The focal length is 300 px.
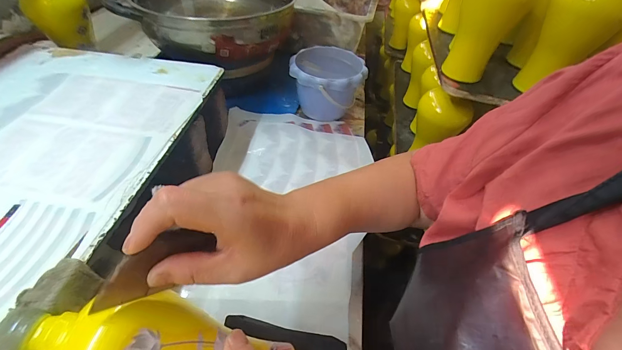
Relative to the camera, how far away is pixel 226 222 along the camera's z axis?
0.625 ft

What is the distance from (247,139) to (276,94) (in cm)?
20.6

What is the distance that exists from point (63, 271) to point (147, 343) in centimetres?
10.4

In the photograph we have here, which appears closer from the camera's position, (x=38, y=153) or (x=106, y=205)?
(x=106, y=205)

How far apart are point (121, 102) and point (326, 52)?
0.458 m

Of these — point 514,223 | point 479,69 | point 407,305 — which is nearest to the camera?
point 514,223

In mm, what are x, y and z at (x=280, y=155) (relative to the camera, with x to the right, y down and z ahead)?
(-60, -38, 592)

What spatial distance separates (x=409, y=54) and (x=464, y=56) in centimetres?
59.2

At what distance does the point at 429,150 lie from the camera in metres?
0.354

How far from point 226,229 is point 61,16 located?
65.5cm

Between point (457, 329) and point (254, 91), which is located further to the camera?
point (254, 91)

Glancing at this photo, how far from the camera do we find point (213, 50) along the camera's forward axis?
0.570 m

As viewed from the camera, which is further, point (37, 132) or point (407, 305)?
point (37, 132)

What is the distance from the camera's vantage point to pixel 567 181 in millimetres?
205

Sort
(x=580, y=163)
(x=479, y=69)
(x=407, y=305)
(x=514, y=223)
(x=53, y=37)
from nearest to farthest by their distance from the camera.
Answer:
(x=580, y=163) → (x=514, y=223) → (x=407, y=305) → (x=479, y=69) → (x=53, y=37)

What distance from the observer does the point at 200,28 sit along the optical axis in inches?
21.00

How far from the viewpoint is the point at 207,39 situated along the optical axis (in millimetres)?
552

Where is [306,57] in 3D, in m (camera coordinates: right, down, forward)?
(-0.009, -0.274, 0.700)

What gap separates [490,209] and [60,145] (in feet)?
1.606

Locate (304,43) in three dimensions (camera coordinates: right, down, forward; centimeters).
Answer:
(-2.0, -42.0, 95.9)

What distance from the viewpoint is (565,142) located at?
203mm

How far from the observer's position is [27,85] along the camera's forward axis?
470 mm

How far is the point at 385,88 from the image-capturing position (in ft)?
4.861
